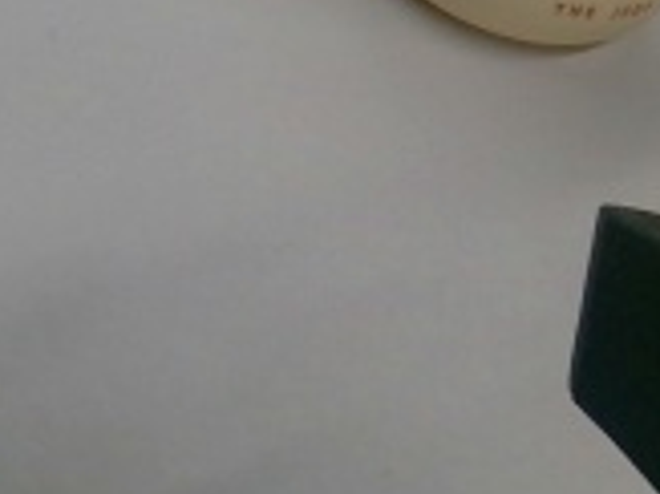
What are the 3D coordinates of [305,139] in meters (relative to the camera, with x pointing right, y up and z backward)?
(-0.007, 0.027, -0.220)

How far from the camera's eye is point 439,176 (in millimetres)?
228

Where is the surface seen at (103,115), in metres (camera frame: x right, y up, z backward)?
(-0.054, 0.031, -0.204)

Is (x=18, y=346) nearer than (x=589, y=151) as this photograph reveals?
Yes

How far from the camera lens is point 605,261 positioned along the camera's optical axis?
106mm

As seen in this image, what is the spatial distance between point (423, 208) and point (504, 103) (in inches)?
1.90

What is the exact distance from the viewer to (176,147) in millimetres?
207

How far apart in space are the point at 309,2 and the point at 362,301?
3.74 inches

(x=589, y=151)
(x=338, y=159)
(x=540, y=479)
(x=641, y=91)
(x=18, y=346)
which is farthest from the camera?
(x=641, y=91)

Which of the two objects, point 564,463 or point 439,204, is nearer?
point 564,463

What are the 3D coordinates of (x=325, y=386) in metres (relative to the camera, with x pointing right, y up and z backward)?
(-0.002, -0.029, -0.186)

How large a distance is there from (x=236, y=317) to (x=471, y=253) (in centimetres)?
6.3

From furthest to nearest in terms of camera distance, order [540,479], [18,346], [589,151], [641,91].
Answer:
[641,91] > [589,151] > [540,479] > [18,346]

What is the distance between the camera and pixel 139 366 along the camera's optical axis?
0.571 feet

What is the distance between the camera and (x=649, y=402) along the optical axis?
10.0 centimetres

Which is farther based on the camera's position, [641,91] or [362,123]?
[641,91]

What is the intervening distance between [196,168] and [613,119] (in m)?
0.123

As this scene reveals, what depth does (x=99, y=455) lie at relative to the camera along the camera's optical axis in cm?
16.2

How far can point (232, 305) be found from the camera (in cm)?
18.9

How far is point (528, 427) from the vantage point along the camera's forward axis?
19.7 centimetres

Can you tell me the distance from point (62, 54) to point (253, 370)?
93 millimetres

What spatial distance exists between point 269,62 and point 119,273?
3.03 inches

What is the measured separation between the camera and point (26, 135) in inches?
7.65
